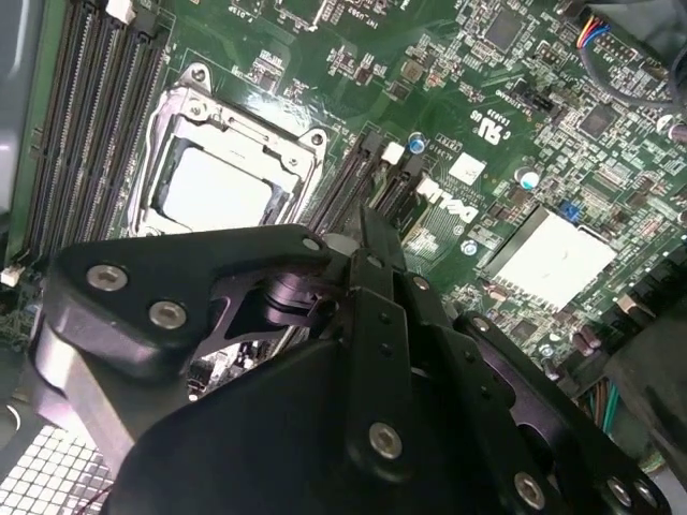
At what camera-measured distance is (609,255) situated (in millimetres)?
207

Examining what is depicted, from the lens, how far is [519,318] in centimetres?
23.9

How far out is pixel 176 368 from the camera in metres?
0.070

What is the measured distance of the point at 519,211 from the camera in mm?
205

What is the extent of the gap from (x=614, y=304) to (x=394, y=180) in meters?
0.146

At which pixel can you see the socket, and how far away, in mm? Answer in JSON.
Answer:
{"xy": [220, 182], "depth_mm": 194}

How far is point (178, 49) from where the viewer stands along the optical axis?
0.565 ft

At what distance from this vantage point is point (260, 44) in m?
0.171

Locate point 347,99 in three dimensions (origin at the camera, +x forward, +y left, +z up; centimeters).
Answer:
(18.1, -0.2, 6.6)

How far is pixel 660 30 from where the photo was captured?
16.5 centimetres

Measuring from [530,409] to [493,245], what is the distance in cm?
12.3

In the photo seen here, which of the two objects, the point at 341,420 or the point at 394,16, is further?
the point at 394,16

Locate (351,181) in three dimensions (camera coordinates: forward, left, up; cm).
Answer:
(19.8, -0.4, 3.4)

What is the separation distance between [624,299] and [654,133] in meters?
0.091

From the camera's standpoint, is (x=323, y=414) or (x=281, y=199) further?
(x=281, y=199)

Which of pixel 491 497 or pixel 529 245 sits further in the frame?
pixel 529 245

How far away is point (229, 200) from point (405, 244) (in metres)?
0.089

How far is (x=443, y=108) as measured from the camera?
7.16 inches
